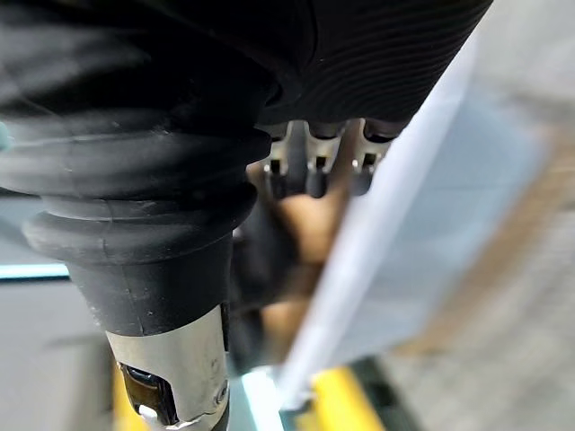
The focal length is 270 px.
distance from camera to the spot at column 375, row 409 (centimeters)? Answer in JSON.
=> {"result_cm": 84.5}
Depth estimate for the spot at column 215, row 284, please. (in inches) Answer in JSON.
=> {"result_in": 3.1}
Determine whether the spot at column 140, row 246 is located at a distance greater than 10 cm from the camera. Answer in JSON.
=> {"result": false}
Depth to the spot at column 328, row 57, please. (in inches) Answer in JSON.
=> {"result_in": 2.5}
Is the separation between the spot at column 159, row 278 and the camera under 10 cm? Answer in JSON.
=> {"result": true}
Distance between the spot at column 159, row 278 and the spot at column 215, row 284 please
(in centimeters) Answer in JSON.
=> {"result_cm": 1.7}
